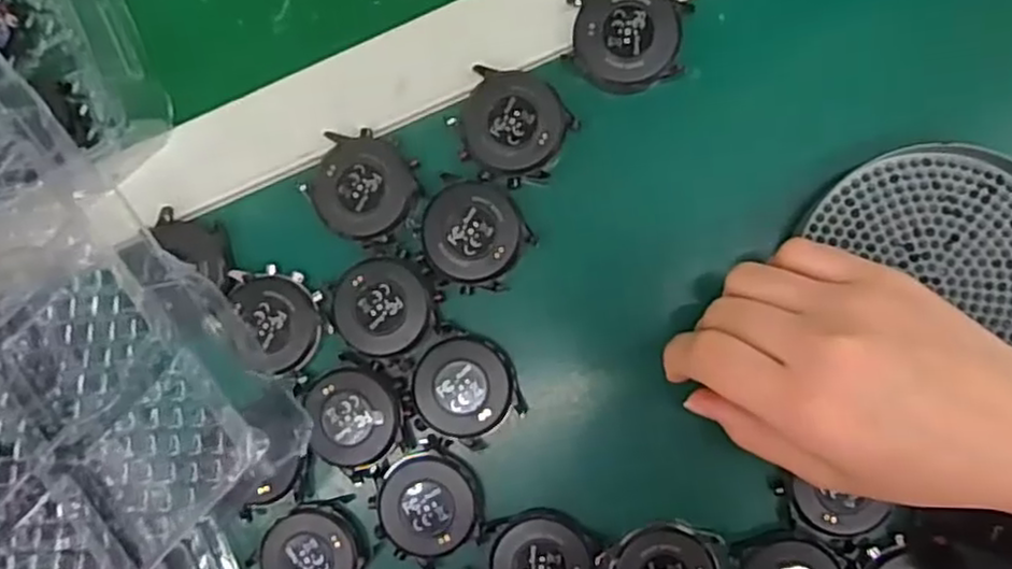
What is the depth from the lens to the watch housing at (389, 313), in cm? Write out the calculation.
Edges: (331, 307), (435, 307)
True size parallel to the image plane ≈ 4.5 cm
Apparent size = 435 − 331 = 104 px
Focal length ≈ 750 px
Depth = focal length × true size ÷ apparent size = 750 × 4.5 ÷ 104 = 32.5 cm
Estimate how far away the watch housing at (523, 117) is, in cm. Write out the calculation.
Edges: (462, 103), (563, 145)
True size parallel to the image plane ≈ 4.7 cm
Apparent size = √((563 − 462)² + (145 − 103)²) = 109 px
Depth = focal length × true size ÷ apparent size = 750 × 4.7 ÷ 109 = 32.3 cm
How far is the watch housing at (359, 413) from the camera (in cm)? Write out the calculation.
Edges: (353, 365), (353, 474)
True size parallel to the image plane ≈ 4.7 cm
Apparent size = 474 − 365 = 109 px
Depth = focal length × true size ÷ apparent size = 750 × 4.7 ÷ 109 = 32.3 cm
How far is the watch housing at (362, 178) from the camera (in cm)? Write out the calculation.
Edges: (365, 128), (364, 241)
True size parallel to the image plane ≈ 4.9 cm
Apparent size = √((365 − 364)² + (241 − 128)²) = 113 px
Depth = focal length × true size ÷ apparent size = 750 × 4.9 ÷ 113 = 32.5 cm
